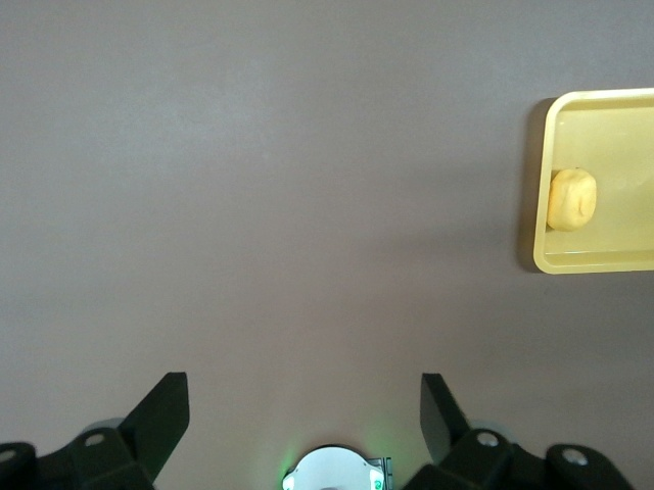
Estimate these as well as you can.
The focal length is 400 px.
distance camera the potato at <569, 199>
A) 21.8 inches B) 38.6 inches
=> A
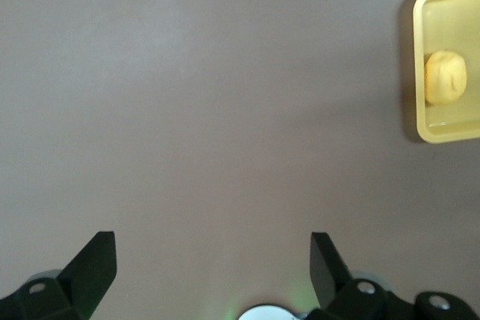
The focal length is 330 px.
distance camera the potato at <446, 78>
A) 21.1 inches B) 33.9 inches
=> A
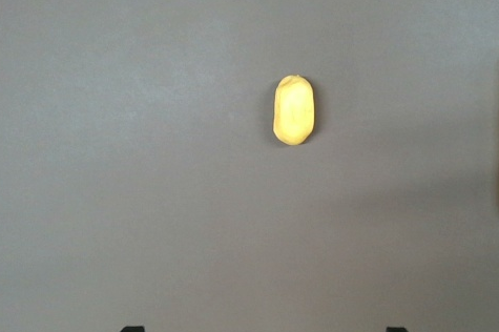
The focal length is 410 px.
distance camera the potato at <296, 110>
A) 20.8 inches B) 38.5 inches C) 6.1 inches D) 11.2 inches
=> A
